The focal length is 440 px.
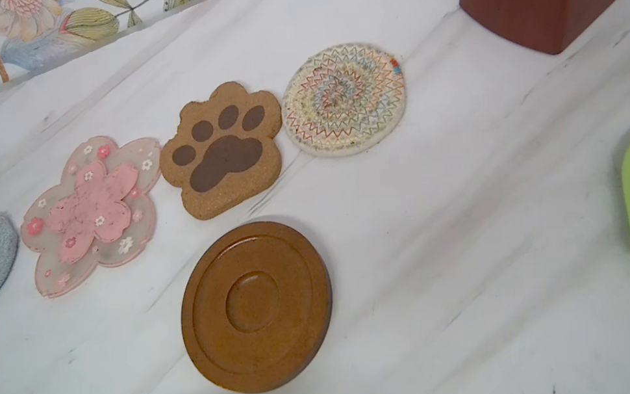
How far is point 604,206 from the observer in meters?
0.268

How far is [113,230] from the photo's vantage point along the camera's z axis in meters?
0.375

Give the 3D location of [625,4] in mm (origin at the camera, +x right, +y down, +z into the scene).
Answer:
(223, -130, 320)

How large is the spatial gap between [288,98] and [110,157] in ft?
0.612

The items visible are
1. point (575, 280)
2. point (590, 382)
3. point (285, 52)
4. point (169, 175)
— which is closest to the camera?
point (590, 382)

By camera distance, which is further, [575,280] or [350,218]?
[350,218]

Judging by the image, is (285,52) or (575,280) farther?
(285,52)

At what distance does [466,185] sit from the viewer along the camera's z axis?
0.299m

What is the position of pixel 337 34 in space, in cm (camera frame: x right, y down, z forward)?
(1.9, -14.0, 39.7)

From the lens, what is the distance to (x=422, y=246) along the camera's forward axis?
29.1 cm

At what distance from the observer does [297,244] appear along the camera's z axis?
306 mm

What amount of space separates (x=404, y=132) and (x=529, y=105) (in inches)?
3.41

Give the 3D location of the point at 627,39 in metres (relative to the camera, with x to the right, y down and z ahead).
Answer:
(0.216, -0.103, 0.308)

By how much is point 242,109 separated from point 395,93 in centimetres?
13.4

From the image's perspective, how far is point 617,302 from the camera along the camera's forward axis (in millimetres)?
244

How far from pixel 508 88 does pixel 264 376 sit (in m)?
0.252

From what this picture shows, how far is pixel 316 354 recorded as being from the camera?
0.281 meters

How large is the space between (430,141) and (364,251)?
92mm

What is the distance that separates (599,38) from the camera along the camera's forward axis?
31.5cm

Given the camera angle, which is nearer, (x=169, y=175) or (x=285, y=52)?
(x=169, y=175)

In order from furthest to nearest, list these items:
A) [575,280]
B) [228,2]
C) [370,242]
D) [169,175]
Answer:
[228,2]
[169,175]
[370,242]
[575,280]

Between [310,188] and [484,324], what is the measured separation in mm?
149

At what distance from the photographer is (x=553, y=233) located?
0.270m
